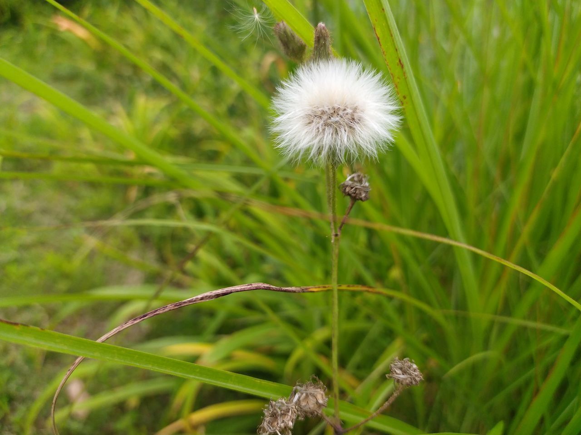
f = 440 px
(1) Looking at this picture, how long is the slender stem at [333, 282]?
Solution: Roughly 2.5 inches.
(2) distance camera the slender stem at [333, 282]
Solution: It's roughly 4.3 inches from the lens.
